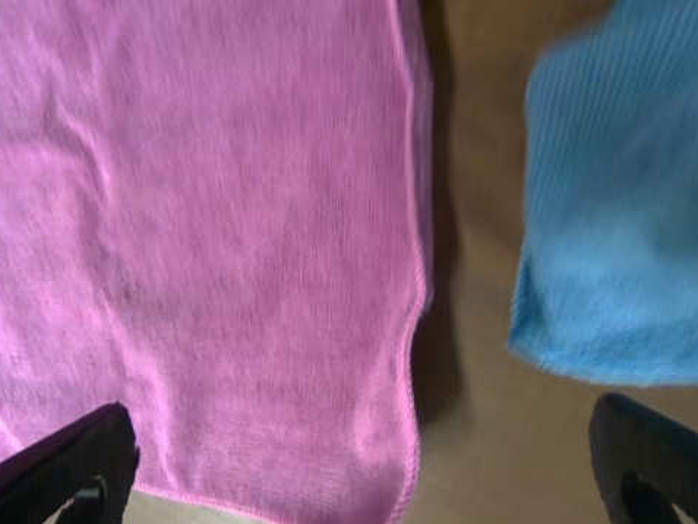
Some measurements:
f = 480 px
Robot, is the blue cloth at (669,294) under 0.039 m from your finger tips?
No
